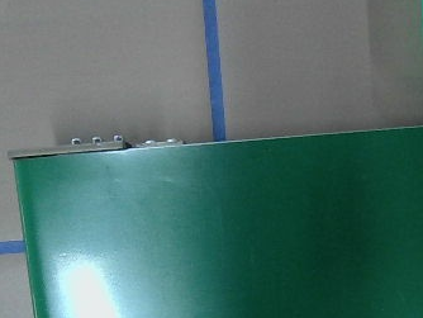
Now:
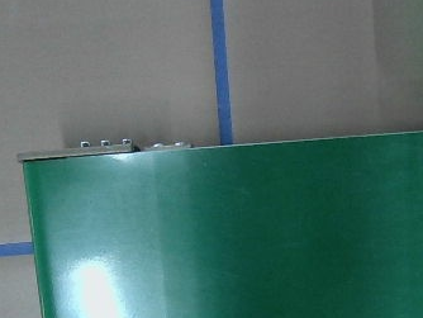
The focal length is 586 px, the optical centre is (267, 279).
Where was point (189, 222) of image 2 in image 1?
[182, 219]
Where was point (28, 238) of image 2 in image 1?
[19, 236]
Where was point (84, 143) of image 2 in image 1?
[75, 140]
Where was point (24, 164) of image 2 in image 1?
[15, 161]
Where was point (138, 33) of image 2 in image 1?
[130, 29]
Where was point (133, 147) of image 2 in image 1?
[125, 144]
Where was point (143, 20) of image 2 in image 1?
[135, 16]
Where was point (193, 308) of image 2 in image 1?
[186, 306]
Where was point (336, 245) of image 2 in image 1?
[330, 242]
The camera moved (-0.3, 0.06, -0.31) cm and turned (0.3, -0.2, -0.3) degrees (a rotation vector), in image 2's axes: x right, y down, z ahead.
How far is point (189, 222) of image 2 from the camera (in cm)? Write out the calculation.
In image 1: (182, 219)
Lens distortion: small
Without the rotation = (182, 219) rotated by (-0.3, 0.2, 0.3) degrees = (184, 222)
Parallax in x = 184 - 189 = -5 px, too small to triangulate
Depth: about 40.6 cm
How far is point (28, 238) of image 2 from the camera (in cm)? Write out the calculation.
In image 1: (19, 236)
Lens distortion: small
Without the rotation = (19, 236) rotated by (-0.3, 0.2, 0.3) degrees = (22, 238)
Parallax in x = 22 - 28 = -6 px, too small to triangulate
Depth: about 47.6 cm
